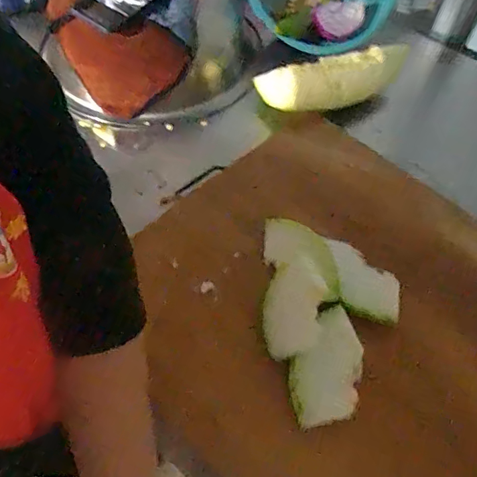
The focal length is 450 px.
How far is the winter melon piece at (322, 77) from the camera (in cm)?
69.7
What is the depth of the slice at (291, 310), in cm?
48.0
